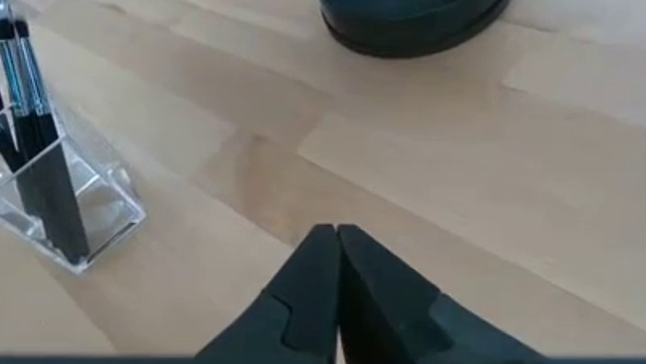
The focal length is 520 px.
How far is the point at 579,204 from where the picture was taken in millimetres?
252

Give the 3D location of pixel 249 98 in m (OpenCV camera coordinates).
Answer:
(-0.051, -0.057, 0.350)

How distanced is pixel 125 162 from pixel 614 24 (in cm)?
31.6

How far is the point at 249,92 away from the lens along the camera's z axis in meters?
0.35

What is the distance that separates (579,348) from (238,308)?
153 mm

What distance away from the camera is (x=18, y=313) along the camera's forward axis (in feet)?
0.97

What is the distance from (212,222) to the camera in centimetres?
29.8

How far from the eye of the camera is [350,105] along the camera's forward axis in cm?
32.3

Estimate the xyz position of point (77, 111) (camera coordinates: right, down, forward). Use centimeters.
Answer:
(-19.1, -5.5, 39.1)

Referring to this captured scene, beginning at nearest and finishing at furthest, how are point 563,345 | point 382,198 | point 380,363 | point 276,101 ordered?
1. point 380,363
2. point 563,345
3. point 382,198
4. point 276,101

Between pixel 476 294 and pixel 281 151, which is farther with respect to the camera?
pixel 281 151

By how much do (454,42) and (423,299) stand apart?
28.3 centimetres

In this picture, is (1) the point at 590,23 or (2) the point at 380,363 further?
(1) the point at 590,23

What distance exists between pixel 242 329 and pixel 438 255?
203mm

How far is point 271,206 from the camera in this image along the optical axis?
29.4 centimetres

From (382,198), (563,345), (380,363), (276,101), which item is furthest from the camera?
(276,101)

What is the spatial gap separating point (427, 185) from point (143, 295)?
16.4 centimetres

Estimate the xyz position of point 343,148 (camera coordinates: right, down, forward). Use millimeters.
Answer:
(12, -20, 305)

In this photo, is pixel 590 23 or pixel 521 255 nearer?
pixel 521 255

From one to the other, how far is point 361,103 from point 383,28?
0.05m

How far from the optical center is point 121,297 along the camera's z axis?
0.28m

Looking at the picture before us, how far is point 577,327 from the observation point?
0.22 meters

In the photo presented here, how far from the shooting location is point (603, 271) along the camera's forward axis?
23.2 cm
